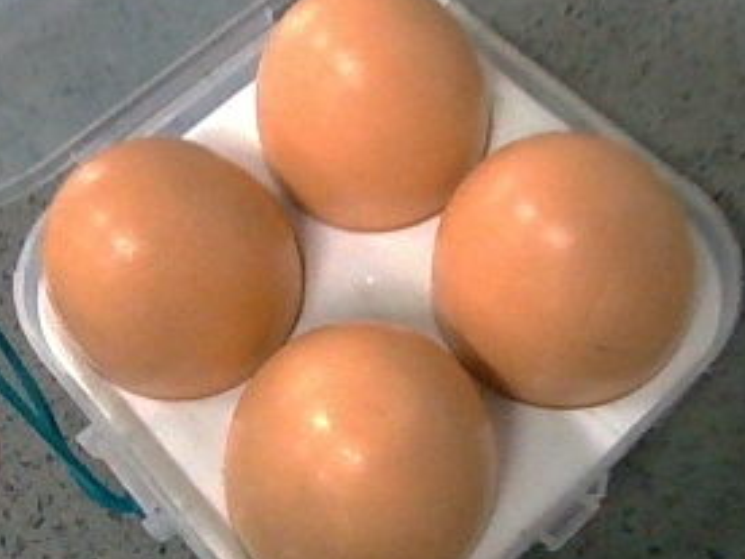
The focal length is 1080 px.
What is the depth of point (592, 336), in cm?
16.1
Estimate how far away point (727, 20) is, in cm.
24.8
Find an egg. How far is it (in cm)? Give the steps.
Location: (360, 452)
Endpoints: (225, 467), (495, 467)
Apparent span = 495 - 225 = 270 px
Actual span ≈ 4.0 cm
Depth = focal length × actual span / apparent span = 1080 × 4.0 / 270 = 16.0 cm
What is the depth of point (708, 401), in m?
0.205
